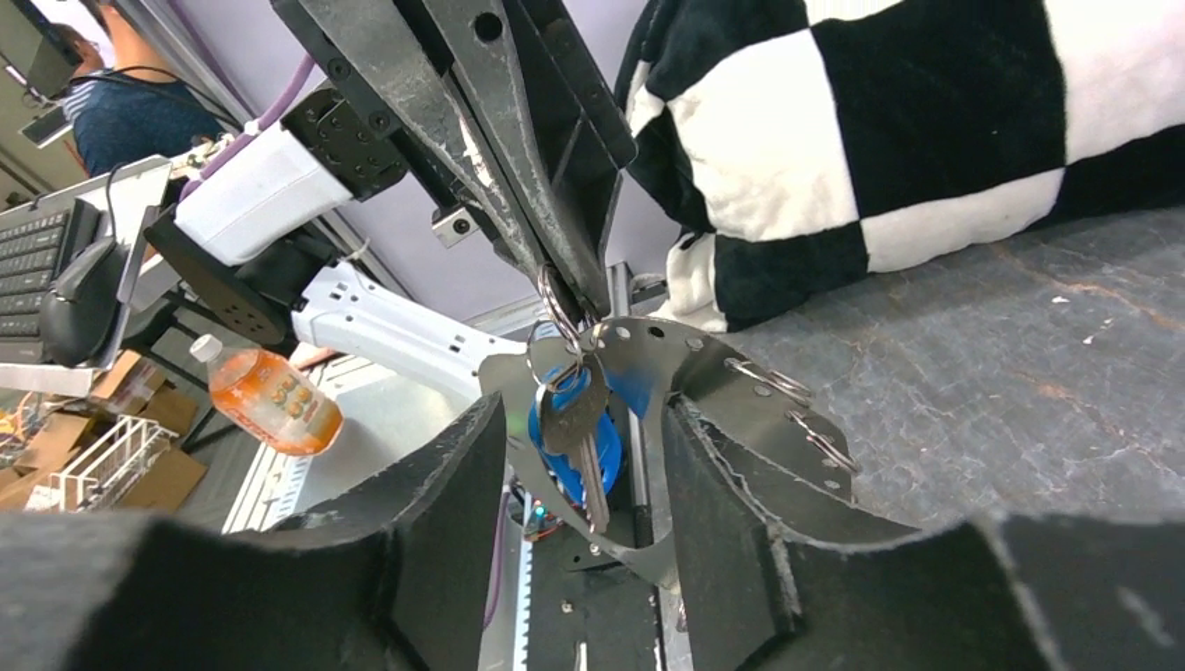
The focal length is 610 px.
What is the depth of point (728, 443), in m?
0.108
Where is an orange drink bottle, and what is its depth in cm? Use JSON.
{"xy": [264, 394], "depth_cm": 72.8}
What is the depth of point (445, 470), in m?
0.094
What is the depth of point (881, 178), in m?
0.480
